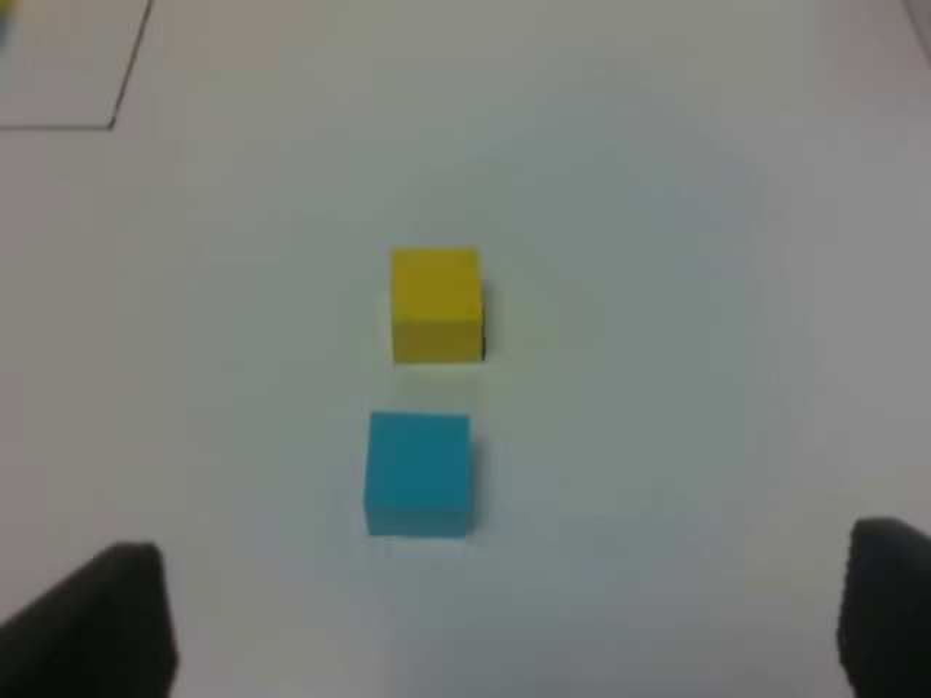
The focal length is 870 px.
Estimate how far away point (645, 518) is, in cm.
37.9
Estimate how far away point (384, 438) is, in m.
0.35
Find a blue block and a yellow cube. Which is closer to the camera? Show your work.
Blue block: at (418, 479), depth ≈ 34.5 cm
Yellow cube: at (438, 319), depth ≈ 38.5 cm
Comparison: 34.5 < 38.5
Answer: blue block
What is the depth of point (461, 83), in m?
0.52
